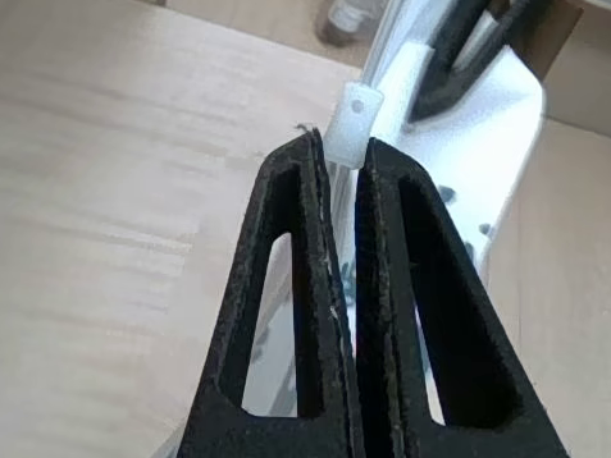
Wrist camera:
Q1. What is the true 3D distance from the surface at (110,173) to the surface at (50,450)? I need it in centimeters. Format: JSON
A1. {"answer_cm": 11.9}

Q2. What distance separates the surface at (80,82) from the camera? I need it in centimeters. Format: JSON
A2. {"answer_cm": 36.7}

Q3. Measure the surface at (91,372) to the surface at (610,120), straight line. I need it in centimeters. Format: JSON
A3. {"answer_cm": 143.5}

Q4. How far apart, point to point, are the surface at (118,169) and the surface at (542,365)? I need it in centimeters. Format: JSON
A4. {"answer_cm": 101.6}

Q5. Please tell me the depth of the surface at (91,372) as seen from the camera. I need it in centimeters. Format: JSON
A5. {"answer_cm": 28.8}

